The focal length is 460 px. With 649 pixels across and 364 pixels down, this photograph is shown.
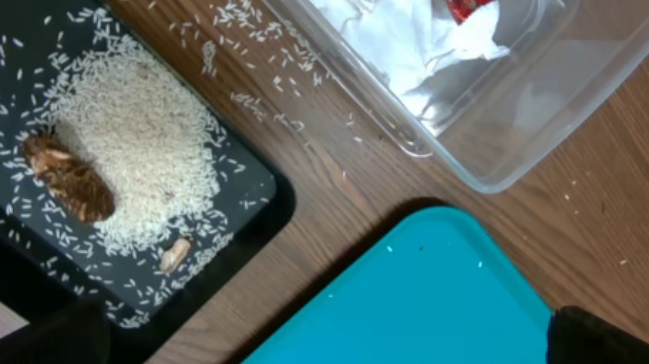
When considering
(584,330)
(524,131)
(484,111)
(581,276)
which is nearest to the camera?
(584,330)

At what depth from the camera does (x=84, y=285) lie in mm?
338

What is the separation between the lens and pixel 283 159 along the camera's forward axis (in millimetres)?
346

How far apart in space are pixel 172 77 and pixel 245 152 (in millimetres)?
72

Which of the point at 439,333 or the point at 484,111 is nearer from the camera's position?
the point at 484,111

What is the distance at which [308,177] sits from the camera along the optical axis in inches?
13.91

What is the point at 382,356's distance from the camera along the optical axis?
0.400 meters

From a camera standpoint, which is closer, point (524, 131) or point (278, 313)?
point (524, 131)

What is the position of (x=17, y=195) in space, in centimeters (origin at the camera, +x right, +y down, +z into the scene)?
(-20.7, 0.9, 31.4)

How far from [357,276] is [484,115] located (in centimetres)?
16.4

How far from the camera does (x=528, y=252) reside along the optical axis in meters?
0.407

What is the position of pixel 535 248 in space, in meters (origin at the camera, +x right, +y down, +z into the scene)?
(0.187, 0.058, 0.407)

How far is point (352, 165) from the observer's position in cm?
35.7

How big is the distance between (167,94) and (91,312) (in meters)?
0.249

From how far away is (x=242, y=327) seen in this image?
37.3 cm

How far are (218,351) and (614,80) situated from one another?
0.338 meters

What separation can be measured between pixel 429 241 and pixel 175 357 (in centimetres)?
22.1

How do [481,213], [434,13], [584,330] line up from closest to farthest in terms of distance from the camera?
[584,330]
[434,13]
[481,213]

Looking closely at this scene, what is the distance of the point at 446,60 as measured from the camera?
33.7cm

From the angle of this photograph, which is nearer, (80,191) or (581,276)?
(80,191)

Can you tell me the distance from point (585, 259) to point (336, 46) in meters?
0.307

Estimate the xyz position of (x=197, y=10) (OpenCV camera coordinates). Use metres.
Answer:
(-0.087, -0.117, 0.311)

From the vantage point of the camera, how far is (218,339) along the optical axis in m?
0.372
